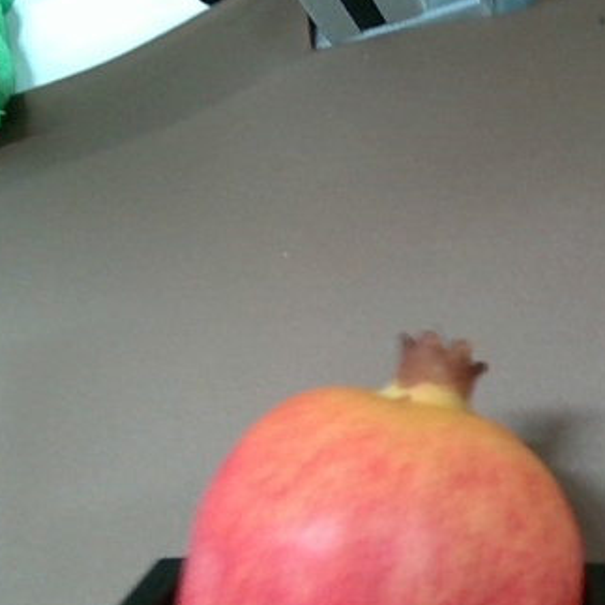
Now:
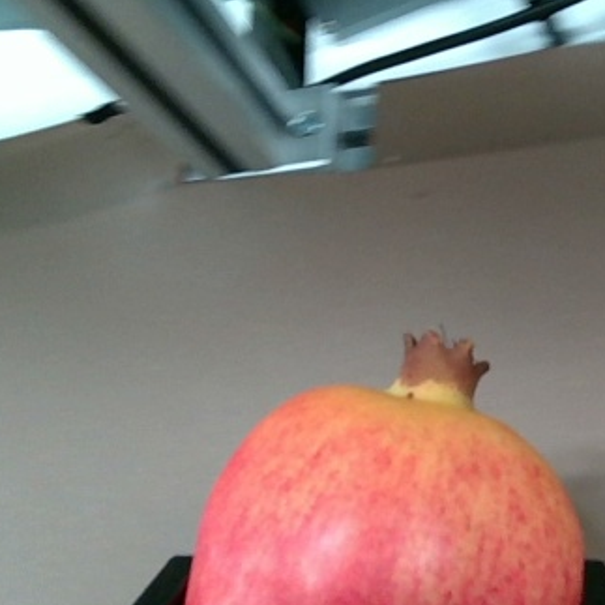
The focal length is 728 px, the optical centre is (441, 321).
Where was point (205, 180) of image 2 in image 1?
[336, 46]
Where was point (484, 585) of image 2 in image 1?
moved
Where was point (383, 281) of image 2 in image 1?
[560, 119]
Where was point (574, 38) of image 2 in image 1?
out of view
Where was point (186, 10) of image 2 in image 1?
out of view
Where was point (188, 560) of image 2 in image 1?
on the gripper
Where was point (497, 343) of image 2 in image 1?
out of view
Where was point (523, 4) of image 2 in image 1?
out of view
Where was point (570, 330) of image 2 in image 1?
out of view
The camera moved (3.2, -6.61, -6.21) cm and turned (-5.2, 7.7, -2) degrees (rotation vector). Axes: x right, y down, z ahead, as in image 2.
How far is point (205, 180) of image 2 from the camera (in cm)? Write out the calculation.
Same point in image 1: (336, 46)
Lens distortion: small
Corrected for the turn = (336, 46) rotated by (5.2, -7.7, 2) degrees = (239, -47)
Disparity in y = -47 - 180 = -227 px
Pixels from centre = -47 - 321 = -368 px
Depth = (focal length * move down - pixels from centre * move ahead) / disparity = (728 * (-6.61) - (-368) * (-6.21)) / (-227) = (-4812.08 - 2285.28) / (-227) = -7097.36 / (-227) = 31.3 cm
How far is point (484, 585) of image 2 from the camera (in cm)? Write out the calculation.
Same point in image 1: it moved, so can't triangulate
Depth by eye: about 11.0 cm
